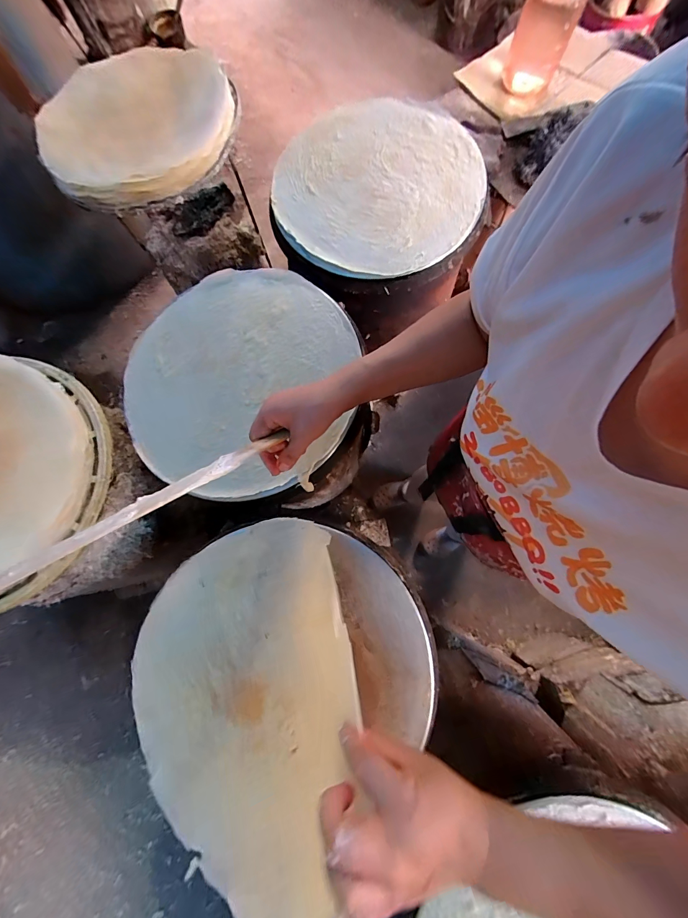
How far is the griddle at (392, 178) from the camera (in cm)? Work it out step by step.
Edge pixels: (270, 192), (487, 192)
Real size ~ 38.7 cm
Apparent size = 487 - 270 = 217 px
Focal length ~ 350 px
Distance from the camera = focal length * real size / apparent size = 350 * 38.7 / 217 = 62.4 cm
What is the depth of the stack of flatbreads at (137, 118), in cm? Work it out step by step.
Edge pixels: (34, 124), (236, 124)
Real size ~ 39.2 cm
Apparent size = 236 - 34 = 202 px
Distance from the camera = focal length * real size / apparent size = 350 * 39.2 / 202 = 67.9 cm
